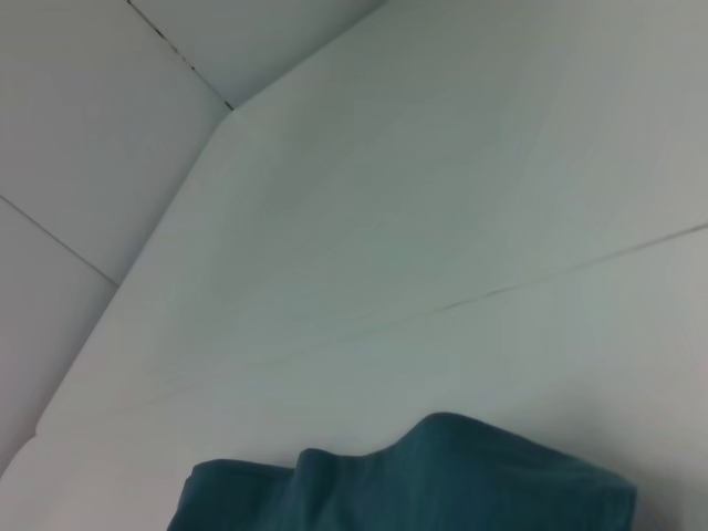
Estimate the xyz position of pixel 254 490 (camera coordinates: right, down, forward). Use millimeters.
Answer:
(-58, 123, 374)

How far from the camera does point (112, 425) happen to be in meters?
0.607

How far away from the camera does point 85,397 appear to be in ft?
2.274

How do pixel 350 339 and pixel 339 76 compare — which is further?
pixel 339 76

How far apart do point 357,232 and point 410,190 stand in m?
0.053

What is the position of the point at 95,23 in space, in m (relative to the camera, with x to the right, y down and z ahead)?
(-0.365, -0.338, 0.935)

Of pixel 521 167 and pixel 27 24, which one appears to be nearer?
pixel 521 167

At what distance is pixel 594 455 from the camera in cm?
27.0

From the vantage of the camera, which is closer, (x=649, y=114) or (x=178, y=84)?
(x=649, y=114)

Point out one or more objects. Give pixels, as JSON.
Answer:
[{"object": "shirt", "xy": [443, 477]}]

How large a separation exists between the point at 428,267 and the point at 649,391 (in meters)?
0.185

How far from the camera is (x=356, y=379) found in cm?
40.7

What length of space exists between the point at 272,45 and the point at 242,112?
115 millimetres

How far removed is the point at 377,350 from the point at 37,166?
61.3 centimetres

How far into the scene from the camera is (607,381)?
0.945 feet

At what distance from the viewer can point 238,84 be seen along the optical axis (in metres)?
1.055

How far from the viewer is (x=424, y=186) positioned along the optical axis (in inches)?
19.99

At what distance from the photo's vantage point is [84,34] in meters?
0.918
